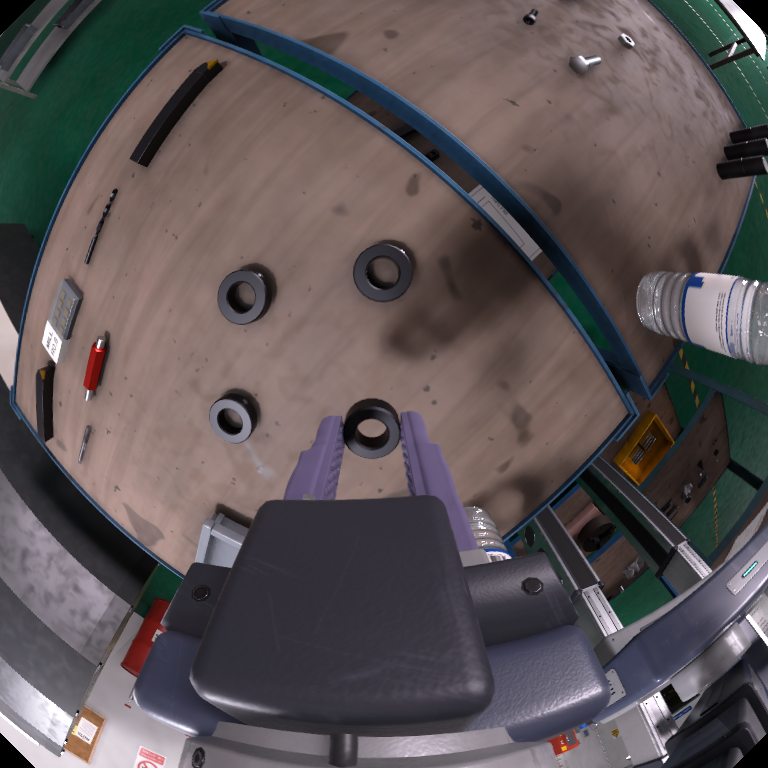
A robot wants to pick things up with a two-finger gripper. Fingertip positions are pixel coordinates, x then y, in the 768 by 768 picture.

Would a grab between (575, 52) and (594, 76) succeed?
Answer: Yes

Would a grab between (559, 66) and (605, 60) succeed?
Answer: Yes

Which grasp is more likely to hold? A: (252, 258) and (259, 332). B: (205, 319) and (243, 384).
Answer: A

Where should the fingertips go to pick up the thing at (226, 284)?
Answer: [[245, 255], [250, 337]]

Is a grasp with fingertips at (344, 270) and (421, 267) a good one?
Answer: Yes

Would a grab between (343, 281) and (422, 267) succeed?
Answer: Yes

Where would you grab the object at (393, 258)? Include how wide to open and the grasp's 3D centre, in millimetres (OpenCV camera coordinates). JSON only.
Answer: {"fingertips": [[344, 254], [420, 294]], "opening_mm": 63, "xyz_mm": [-1, -80, 218]}

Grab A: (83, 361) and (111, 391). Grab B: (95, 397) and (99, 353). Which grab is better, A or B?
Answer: A

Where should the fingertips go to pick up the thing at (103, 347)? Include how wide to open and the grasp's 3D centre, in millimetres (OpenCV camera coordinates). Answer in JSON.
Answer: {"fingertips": [[83, 363], [114, 379]], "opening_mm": 57, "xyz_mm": [-299, -13, 230]}

